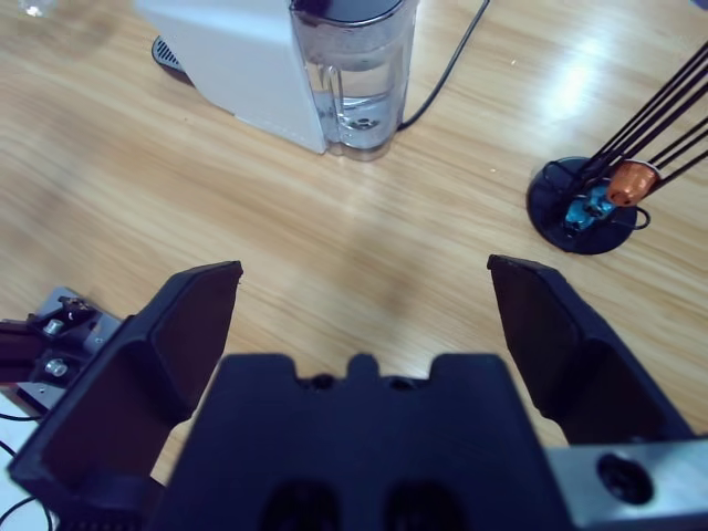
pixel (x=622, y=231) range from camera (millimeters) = 335
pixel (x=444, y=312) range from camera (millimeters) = 335
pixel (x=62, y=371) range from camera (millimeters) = 310
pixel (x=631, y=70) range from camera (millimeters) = 384
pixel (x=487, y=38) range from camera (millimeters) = 406
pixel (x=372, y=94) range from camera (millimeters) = 284
